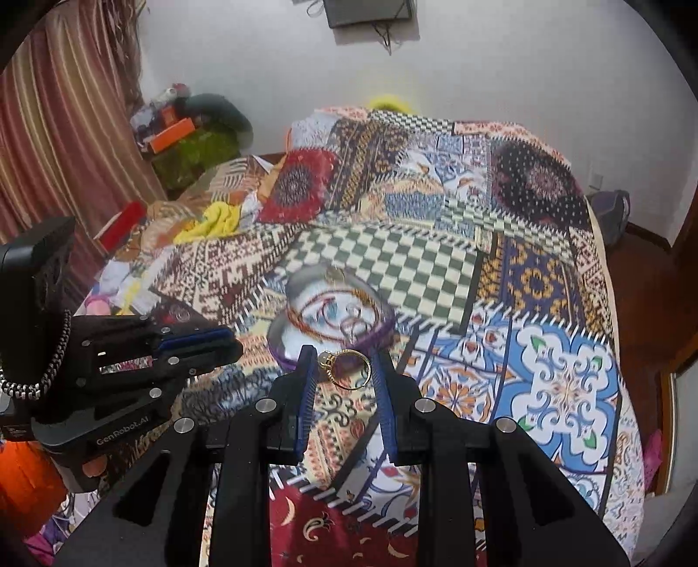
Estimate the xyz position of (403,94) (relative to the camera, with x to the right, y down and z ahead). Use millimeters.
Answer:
(312, -955, 1051)

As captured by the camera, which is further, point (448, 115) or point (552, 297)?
point (448, 115)

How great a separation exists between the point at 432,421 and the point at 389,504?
0.357 feet

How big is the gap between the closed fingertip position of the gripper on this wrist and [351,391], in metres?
0.081

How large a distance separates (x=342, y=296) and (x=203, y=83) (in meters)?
1.933

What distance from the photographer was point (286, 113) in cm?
132.7

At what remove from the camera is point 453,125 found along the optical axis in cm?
59.5

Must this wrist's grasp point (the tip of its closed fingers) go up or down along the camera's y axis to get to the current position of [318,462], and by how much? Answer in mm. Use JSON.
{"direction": "down", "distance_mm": 79}

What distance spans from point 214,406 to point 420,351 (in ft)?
0.581

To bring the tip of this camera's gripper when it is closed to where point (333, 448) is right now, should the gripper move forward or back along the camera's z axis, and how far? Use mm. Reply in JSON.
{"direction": "forward", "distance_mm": 32}

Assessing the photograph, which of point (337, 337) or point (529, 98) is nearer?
point (337, 337)

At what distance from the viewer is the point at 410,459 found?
0.214 ft

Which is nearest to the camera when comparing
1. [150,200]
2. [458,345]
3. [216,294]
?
[458,345]

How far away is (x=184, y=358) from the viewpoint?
0.139m

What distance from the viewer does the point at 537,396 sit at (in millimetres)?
160

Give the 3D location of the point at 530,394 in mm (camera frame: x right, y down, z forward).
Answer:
(151, 84, 163)

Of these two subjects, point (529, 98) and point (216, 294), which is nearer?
point (216, 294)

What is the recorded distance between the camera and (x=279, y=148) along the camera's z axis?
1546 millimetres

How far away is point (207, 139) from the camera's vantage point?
130.7 centimetres

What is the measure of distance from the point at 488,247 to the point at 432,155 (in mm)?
348

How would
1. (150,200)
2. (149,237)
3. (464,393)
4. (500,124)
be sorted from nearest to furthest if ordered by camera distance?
(464,393), (500,124), (149,237), (150,200)

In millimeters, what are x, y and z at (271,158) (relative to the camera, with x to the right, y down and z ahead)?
(-264, -495, 921)

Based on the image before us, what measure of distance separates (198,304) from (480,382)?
30.1 centimetres

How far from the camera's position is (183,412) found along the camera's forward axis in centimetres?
19.3

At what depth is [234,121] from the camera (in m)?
1.351

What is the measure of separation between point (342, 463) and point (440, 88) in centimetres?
142.0

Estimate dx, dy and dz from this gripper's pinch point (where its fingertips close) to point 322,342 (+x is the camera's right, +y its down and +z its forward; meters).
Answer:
(-0.015, 0.006, 0.079)
